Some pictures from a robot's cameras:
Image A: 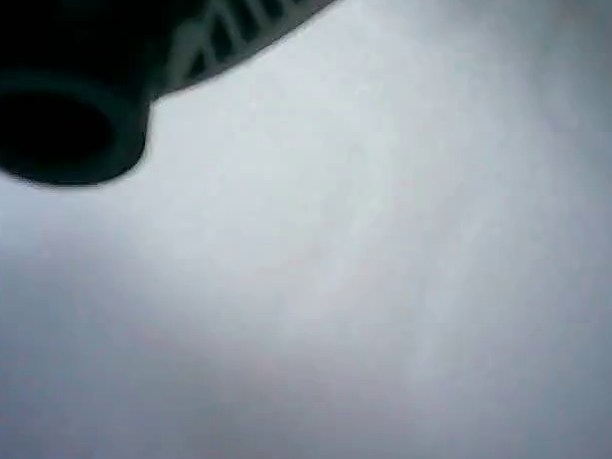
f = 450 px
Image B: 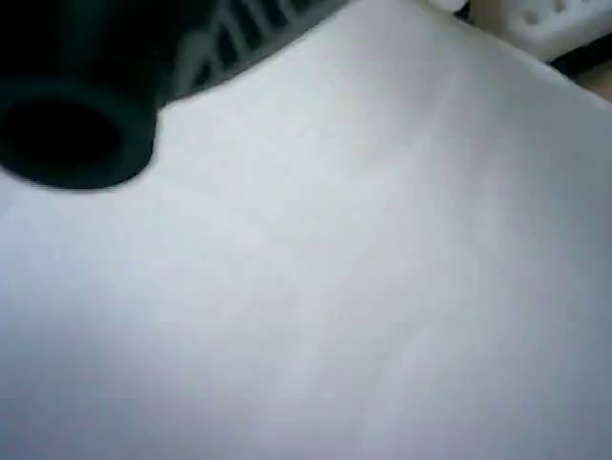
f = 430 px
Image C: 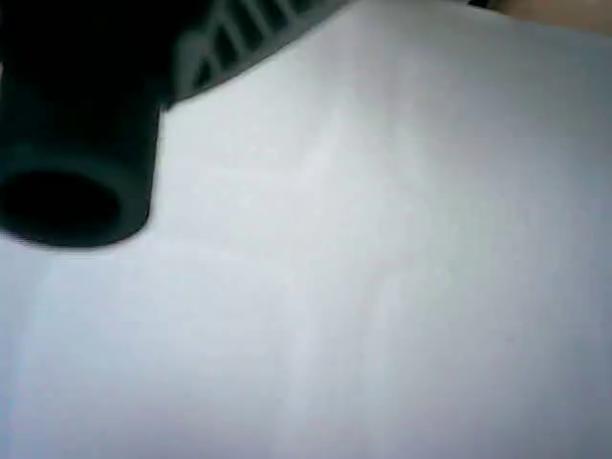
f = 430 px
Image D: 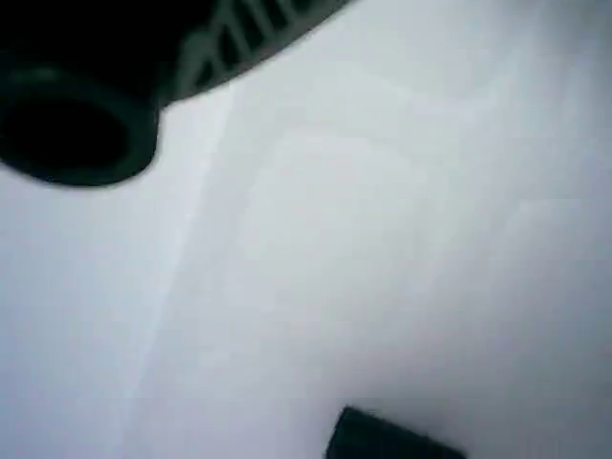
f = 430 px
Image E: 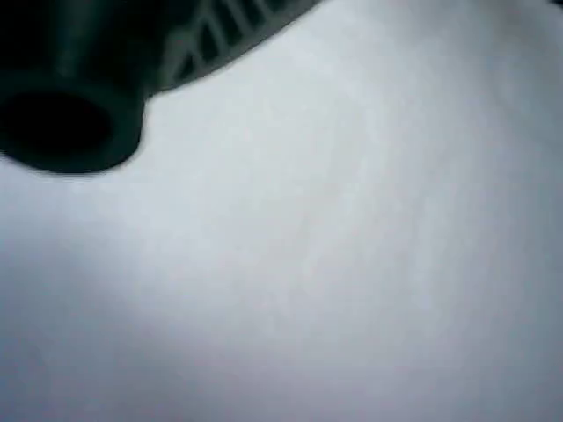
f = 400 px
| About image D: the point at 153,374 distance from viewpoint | 25.2 cm |
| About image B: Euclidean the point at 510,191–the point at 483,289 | 4.8 cm |
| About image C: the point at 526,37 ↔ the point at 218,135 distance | 14.6 cm |
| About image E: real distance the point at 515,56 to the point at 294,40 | 7.8 cm |
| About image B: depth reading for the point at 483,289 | 20.1 cm |
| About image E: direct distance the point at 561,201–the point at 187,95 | 15.8 cm |
